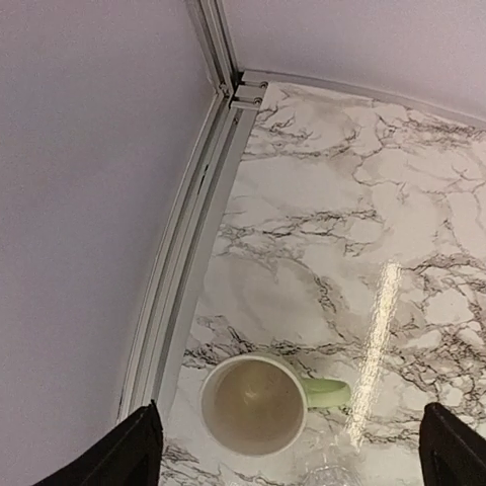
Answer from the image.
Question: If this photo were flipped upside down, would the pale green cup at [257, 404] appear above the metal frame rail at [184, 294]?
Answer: yes

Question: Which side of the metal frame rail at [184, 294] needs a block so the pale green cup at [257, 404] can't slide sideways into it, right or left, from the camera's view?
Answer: right

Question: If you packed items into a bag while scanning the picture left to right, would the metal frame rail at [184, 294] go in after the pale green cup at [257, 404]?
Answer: no

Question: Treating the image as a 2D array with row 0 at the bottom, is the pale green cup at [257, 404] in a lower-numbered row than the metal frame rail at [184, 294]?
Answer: yes

